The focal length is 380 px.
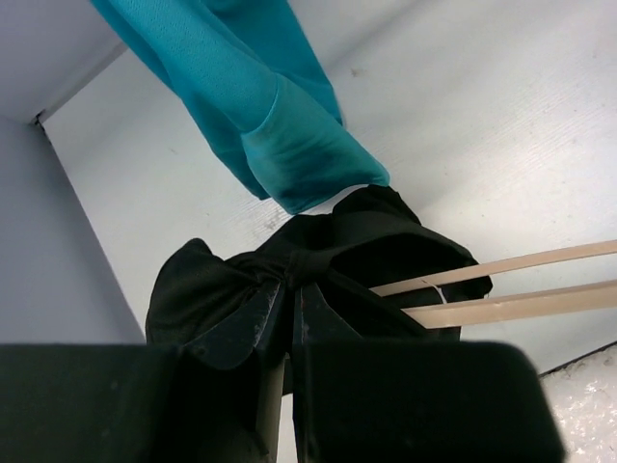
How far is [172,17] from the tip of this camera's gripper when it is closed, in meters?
0.139

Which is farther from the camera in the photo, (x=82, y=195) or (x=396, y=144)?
(x=82, y=195)

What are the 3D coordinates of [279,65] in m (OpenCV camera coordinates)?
(-0.034, -0.231, 0.503)

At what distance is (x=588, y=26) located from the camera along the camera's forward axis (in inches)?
16.91

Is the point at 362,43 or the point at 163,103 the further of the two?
the point at 163,103

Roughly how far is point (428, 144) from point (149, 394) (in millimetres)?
494

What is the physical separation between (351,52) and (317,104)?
30.9 centimetres

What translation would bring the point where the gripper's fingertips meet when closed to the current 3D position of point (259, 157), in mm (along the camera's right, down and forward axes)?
(-26, -73, 115)

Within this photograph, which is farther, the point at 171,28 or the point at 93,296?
the point at 93,296

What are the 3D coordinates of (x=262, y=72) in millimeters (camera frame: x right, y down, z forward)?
(-24, -93, 211)

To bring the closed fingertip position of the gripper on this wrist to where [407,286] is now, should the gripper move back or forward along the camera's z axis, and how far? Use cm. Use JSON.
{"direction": "forward", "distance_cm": 4.7}

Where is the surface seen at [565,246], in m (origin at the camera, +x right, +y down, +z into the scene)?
(0.304, 0.010, 0.434)

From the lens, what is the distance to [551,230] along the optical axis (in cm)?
43.9

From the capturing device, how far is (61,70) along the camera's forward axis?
616 mm

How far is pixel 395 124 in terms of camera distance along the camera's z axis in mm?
489

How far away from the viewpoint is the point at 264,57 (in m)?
0.507

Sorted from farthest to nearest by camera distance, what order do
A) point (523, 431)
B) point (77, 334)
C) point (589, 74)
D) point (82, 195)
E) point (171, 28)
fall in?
point (82, 195), point (77, 334), point (589, 74), point (171, 28), point (523, 431)

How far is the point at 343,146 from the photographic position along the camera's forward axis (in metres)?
0.267

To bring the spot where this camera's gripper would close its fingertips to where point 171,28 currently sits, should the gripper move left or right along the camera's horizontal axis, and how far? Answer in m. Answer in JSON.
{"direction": "left", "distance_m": 0.059}

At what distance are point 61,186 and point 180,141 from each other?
9.77 inches

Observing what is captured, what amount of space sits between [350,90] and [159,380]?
52.1 centimetres

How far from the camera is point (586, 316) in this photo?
0.429 metres

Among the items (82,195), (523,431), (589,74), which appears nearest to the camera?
(523,431)

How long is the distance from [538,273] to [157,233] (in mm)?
531

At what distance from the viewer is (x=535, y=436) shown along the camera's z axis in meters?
0.030

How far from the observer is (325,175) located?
0.290m

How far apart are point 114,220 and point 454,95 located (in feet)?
1.777
